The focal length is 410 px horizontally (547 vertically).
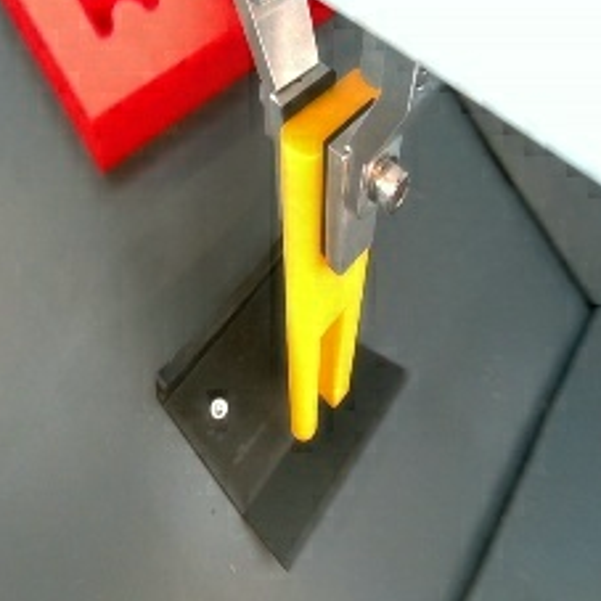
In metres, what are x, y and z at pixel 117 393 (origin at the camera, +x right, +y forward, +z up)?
(-0.111, 0.250, -0.042)

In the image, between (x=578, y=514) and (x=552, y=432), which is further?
(x=552, y=432)

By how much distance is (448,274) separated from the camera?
346 millimetres

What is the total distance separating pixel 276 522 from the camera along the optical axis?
0.241 metres

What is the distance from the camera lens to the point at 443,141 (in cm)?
37.3

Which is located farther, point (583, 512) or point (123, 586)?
point (583, 512)

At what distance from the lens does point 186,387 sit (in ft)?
0.837

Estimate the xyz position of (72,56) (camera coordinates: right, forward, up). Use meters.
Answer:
(-0.126, 0.229, 0.101)

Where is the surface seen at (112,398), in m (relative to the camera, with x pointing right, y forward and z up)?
(-0.113, 0.248, -0.044)

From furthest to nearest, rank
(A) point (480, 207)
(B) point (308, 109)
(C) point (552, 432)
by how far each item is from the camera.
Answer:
(A) point (480, 207) > (C) point (552, 432) > (B) point (308, 109)

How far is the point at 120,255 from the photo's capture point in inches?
10.45

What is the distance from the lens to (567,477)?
0.309 meters

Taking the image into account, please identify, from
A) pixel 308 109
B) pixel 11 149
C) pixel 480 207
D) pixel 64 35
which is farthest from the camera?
pixel 480 207

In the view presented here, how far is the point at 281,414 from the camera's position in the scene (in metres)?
0.271

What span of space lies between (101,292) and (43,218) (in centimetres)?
4.9

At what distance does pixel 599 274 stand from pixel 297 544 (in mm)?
336

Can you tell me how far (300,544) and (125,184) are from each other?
0.668ft

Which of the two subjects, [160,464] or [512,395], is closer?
[160,464]

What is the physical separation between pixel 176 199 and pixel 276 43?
0.186 meters

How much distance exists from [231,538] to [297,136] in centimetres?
20.5

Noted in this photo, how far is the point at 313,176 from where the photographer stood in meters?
0.119

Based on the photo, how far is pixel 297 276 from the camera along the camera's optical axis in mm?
150

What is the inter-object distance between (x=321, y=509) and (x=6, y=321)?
0.656ft
